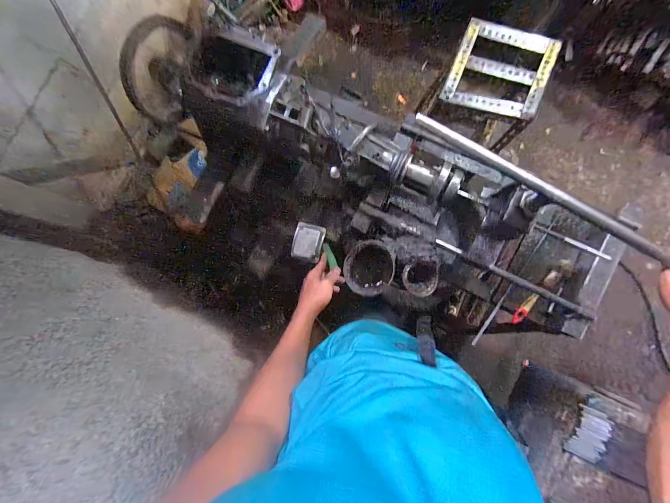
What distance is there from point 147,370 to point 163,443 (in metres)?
0.26

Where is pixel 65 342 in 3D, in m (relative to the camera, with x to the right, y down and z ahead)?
(-0.677, 0.228, 0.753)

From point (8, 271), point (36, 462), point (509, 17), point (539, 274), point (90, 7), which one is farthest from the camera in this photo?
point (509, 17)

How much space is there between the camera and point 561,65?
3.857ft

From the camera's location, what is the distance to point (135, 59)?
2.219 ft

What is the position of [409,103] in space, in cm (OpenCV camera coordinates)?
(34.3, -68.3, 138.2)

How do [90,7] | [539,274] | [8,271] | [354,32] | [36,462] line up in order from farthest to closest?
1. [354,32]
2. [90,7]
3. [8,271]
4. [539,274]
5. [36,462]

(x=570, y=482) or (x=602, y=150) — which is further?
(x=602, y=150)

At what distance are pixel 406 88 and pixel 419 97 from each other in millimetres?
85

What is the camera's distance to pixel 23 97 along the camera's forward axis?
3.470 feet

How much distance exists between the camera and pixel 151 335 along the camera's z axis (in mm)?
999

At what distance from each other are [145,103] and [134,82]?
0.05 m

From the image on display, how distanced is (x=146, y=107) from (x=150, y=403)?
72.7cm

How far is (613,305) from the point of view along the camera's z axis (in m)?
1.18

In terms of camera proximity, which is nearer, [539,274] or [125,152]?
[539,274]

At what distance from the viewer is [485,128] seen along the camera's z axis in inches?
49.71

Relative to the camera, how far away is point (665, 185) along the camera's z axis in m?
1.23

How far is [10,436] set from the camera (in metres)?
0.50

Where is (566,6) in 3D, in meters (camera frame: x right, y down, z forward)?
(0.832, -0.880, 1.077)

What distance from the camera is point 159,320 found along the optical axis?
108.3cm

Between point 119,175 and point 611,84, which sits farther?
point 119,175

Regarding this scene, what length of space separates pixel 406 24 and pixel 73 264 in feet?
5.42

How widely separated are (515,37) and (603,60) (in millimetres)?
568
